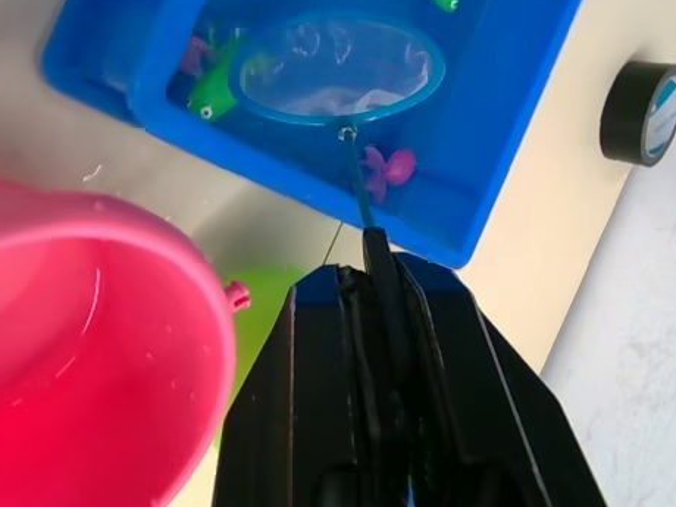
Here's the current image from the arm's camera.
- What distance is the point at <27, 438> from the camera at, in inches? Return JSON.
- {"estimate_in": 7.4}
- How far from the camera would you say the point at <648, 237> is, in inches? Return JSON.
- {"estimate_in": 23.2}
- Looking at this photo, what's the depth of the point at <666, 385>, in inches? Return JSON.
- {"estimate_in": 24.0}
